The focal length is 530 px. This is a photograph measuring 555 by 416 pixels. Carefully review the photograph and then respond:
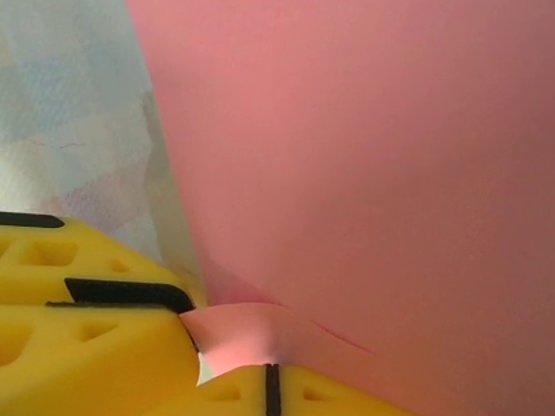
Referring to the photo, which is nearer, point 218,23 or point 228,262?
point 218,23

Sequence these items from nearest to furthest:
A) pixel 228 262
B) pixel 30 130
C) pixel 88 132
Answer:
1. pixel 228 262
2. pixel 88 132
3. pixel 30 130

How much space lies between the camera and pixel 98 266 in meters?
0.10

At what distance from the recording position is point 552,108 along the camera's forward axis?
0.04 m

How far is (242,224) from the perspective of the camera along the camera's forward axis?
0.08 metres

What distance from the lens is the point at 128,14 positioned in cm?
8.1

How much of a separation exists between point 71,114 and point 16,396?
0.217 feet

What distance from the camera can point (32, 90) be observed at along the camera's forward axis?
12.5 cm

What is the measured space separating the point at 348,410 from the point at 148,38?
6.2 cm

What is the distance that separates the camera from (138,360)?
0.08 meters

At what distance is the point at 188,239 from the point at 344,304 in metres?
0.04

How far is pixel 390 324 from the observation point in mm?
68

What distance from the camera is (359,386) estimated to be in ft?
0.26

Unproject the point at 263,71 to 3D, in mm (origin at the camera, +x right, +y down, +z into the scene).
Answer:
(-2, -17, 65)

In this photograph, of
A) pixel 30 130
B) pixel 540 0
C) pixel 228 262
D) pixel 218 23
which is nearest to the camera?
pixel 540 0

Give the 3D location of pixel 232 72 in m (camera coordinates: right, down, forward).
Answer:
(-0.006, -0.018, 0.069)

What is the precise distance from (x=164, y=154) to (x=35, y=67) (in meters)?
0.05

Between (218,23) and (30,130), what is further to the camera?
(30,130)

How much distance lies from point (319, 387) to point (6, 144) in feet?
0.43

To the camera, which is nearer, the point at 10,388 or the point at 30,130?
the point at 10,388

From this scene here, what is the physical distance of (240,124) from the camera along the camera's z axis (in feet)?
0.24

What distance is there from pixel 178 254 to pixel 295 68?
5.6 cm

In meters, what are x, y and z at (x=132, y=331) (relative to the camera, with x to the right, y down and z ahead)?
(-0.023, 0.019, 0.082)
